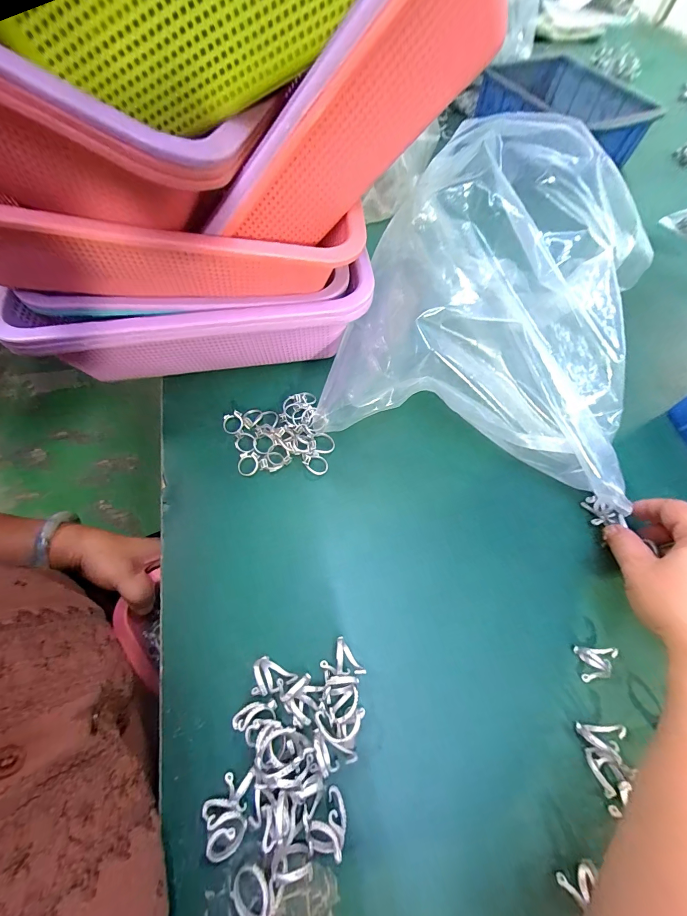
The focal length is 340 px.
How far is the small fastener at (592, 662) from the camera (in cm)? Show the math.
Opposite edges: (573, 653), (618, 653)
Physical size ~ 3.2 cm
Apparent size = 618 - 573 = 45 px
Depth = focal length * physical size / apparent size = 340 * 3.2 / 45 = 24.2 cm
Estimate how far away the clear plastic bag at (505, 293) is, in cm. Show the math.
Opposite edges: (581, 121), (487, 438)
Physical size ~ 29.7 cm
Apparent size = sqrt((581 - 487)**2 + (438 - 121)**2) = 331 px
Depth = focal length * physical size / apparent size = 340 * 29.7 / 331 = 30.5 cm
